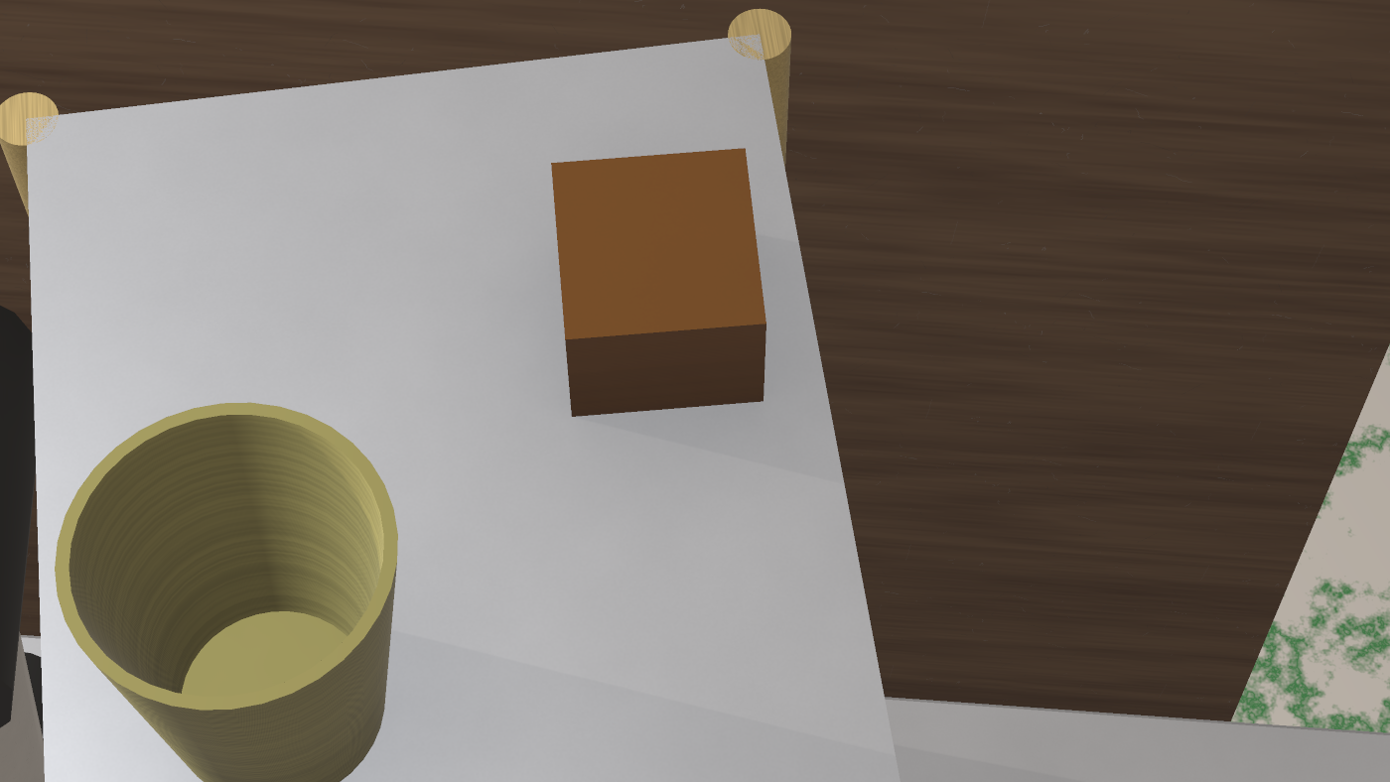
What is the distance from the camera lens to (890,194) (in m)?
1.318

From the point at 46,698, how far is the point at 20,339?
185mm

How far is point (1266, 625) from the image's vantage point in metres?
1.692

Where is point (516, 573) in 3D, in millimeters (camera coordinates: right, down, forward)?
(-43, 44, 683)

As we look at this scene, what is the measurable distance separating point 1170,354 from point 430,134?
74.8 cm

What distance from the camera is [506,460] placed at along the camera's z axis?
2.291 ft

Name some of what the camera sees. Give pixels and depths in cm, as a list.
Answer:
- block (659, 282): 67.9 cm

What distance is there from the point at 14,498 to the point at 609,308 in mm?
224

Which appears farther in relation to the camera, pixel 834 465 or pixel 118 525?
pixel 834 465

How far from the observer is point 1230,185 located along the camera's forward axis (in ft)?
4.229

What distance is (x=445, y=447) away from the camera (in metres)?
0.700

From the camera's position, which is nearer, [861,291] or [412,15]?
[412,15]

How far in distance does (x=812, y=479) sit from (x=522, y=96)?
0.455 ft

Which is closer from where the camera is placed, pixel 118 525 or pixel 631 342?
pixel 118 525

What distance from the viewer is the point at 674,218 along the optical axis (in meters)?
0.688

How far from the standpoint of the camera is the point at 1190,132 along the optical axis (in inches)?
49.43

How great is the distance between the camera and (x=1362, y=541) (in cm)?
226.8

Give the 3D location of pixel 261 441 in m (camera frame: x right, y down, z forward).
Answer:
(-0.096, 0.011, 0.618)
